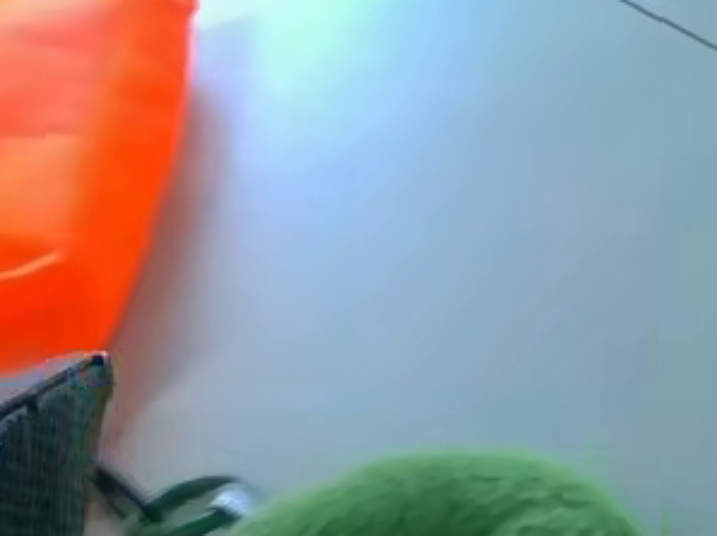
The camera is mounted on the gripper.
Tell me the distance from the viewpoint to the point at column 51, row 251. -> 0.19 meters, roughly.
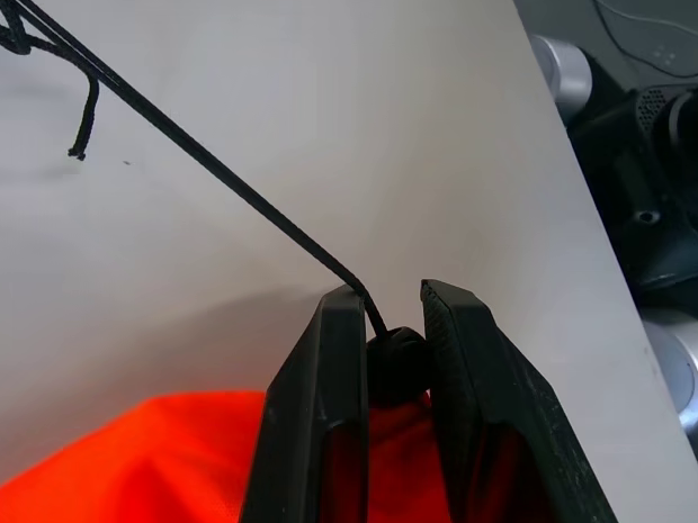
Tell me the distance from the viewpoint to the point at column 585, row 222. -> 0.16 meters, roughly.
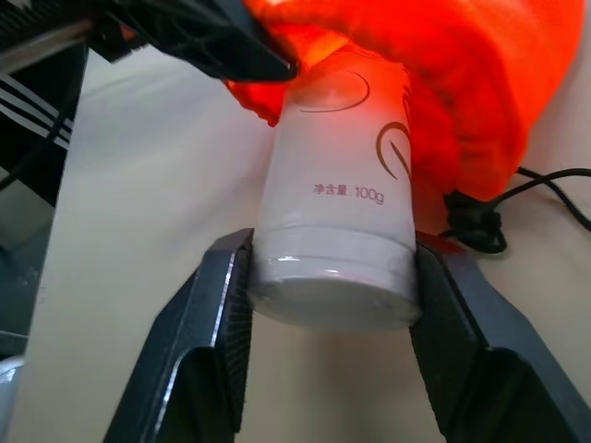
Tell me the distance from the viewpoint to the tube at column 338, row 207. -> 0.08 meters, roughly.
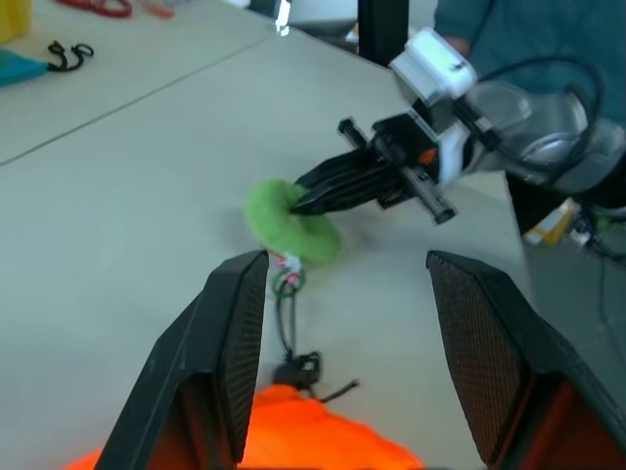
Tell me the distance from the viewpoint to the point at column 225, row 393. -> 0.06 meters, roughly.
